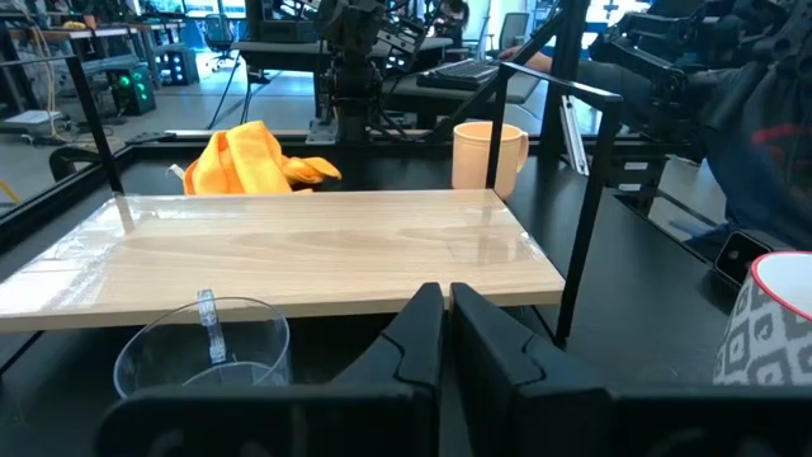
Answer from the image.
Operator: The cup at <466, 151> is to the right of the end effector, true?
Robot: yes
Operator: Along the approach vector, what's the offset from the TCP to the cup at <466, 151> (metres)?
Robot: about 0.417 metres
